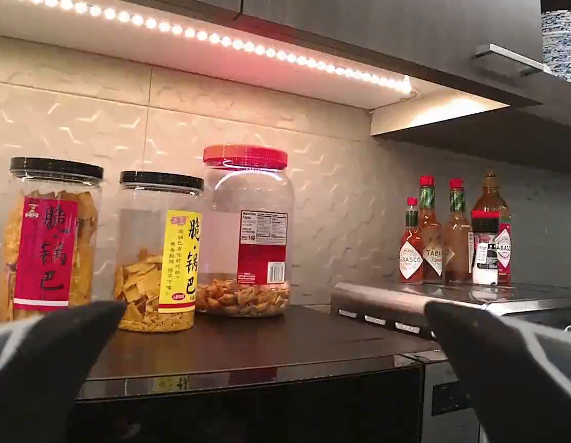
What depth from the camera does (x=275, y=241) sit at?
662 millimetres

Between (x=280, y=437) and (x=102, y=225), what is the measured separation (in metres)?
0.410

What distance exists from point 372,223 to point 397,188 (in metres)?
0.095

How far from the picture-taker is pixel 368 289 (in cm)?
74.0

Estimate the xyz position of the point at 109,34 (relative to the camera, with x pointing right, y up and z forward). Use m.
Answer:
(-0.218, 0.229, 0.590)

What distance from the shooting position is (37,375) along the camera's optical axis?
0.081m

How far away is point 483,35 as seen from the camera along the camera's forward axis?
590 millimetres

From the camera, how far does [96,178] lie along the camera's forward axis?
509 mm

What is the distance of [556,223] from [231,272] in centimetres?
100.6

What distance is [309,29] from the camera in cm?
46.0

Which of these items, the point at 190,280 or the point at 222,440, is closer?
the point at 222,440

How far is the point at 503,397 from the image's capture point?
0.305 feet

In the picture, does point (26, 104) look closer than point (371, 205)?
Yes

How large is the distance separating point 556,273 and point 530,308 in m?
0.804

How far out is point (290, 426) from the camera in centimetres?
39.1

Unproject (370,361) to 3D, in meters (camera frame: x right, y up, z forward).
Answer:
(0.078, -0.129, 0.462)

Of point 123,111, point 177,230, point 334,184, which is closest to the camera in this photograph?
point 177,230

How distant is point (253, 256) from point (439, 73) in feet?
1.041

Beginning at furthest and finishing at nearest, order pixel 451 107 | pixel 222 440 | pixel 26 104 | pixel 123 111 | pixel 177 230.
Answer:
pixel 451 107 > pixel 123 111 > pixel 26 104 > pixel 177 230 > pixel 222 440

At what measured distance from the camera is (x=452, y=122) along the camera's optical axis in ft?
2.612

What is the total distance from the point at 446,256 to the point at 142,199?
0.513m

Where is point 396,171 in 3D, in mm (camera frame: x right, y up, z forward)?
(221, 95, 979)

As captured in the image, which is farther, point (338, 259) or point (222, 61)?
point (338, 259)
